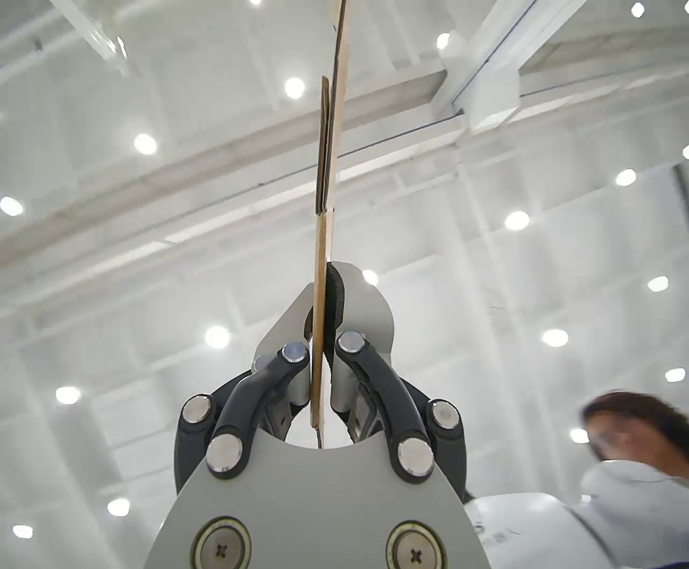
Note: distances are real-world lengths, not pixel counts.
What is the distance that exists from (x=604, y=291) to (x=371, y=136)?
11.280ft

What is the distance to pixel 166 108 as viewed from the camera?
110.57 inches

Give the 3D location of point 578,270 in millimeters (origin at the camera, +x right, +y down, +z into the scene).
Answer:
(3031, -40, 2945)

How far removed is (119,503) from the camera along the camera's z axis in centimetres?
330.2

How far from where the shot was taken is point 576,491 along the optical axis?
9.641ft

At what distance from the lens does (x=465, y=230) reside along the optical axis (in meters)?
3.033

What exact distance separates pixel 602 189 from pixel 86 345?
22.537ft

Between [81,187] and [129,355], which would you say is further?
[129,355]

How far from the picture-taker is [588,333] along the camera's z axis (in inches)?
115.60

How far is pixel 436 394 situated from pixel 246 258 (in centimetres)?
286.6

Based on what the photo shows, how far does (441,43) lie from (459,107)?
2.795 feet

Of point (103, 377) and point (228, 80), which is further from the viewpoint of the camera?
point (103, 377)

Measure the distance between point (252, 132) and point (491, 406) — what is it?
4.165m

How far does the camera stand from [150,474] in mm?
3342

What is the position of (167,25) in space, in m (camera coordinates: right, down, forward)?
(-1.833, -2.832, 2.770)

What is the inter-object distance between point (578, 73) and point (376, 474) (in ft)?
15.633

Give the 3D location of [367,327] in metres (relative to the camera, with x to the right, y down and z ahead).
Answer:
(0.014, 0.021, 0.101)

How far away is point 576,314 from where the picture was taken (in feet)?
9.665

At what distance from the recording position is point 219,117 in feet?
9.260

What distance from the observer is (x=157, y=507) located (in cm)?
334.9
